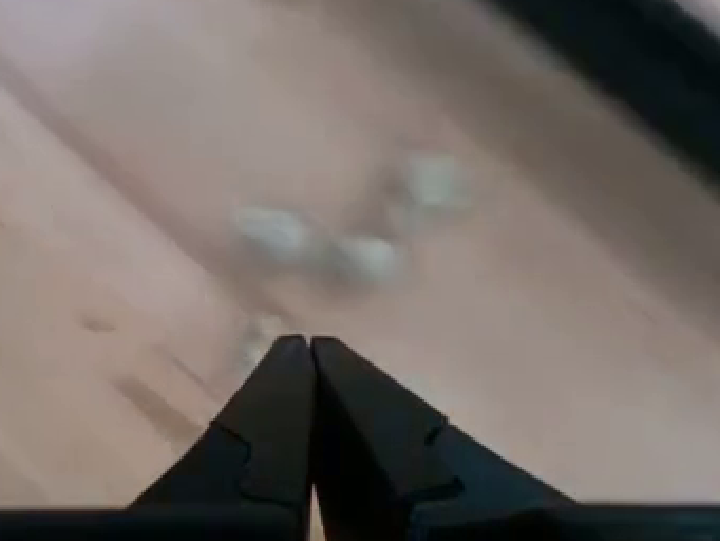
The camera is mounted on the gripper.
The dark rail at (661,100) has a depth from the camera of 6.0 inches.
From the point at (516,62) to the dark rail at (661,100) it is 1.2 inches.
From where the picture was taken, the point at (252,446) is about 2.7 inches away.
The distance from the point at (305,53) to the point at (404,267) is 2.3 inches.
The camera depth at the point at (55,39) is 6.8 inches.
Between the point at (165,284) and the point at (11,263), the distance is 1.9 inches.
